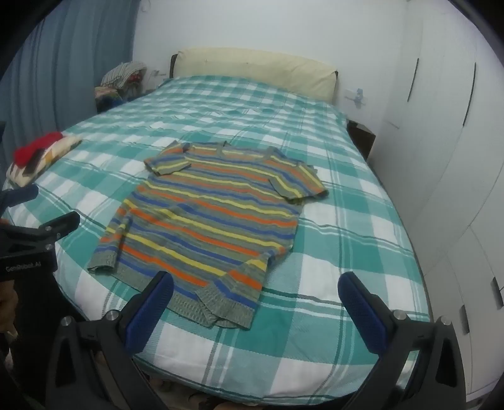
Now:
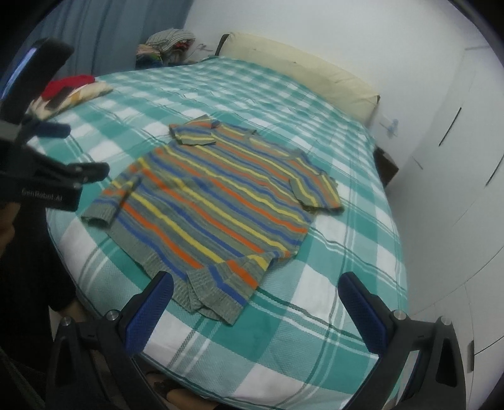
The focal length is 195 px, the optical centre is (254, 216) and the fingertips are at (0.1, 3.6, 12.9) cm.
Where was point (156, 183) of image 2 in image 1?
[146, 219]
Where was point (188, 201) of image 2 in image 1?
[180, 227]
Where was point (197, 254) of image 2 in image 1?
[200, 273]
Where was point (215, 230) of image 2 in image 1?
[211, 247]
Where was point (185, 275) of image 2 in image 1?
[195, 295]
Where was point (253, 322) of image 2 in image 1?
[268, 321]
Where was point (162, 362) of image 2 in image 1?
[197, 380]
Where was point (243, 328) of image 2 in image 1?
[260, 329]
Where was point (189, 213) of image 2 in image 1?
[183, 238]
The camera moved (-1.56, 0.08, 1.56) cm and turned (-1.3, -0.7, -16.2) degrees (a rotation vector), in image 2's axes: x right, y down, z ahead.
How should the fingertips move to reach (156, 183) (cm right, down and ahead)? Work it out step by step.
In image 1: (146, 219)
Lens distortion: too large to triangulate
Depth by eye ≈ 30.2 cm
Right of the camera ≈ -16.8 cm
Down from the camera ≈ -5.8 cm
From the fingertips = (right, down, depth) − fingertips = (-16.8, -5.8, 30.2) − (0.1, 3.6, 12.9) = (-16.9, -9.4, 17.3) cm
Would the fingertips close on that exact spot? no
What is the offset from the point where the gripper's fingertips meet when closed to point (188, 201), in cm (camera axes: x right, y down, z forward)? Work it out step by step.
In image 1: (180, 227)
Lens distortion: small
With the camera's turn undone = (180, 227) rotated by (1.3, 0.7, 16.2) degrees = (183, 202)
Shift in x = 183 − 188 = -5 px, too small to triangulate
Depth by eye ≈ 30.0 cm
Right of the camera ≈ -10.5 cm
Down from the camera ≈ -2.5 cm
From the fingertips = (right, down, depth) − fingertips = (-10.5, -2.5, 30.0) − (0.1, 3.6, 12.9) = (-10.6, -6.1, 17.1) cm
Would the fingertips close on that exact spot? no
